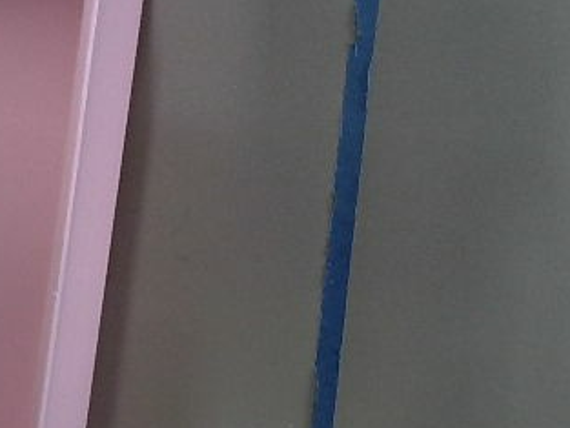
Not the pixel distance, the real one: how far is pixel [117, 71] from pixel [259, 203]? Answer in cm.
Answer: I get 8.1 centimetres.
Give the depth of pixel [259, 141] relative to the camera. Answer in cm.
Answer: The depth is 34.4 centimetres.
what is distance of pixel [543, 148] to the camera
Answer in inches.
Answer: Estimated at 13.5 inches.
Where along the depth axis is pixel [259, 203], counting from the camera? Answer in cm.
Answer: 34.4 centimetres from the camera.
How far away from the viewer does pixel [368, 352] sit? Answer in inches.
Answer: Maybe 13.4 inches.
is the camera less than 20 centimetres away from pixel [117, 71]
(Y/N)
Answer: N
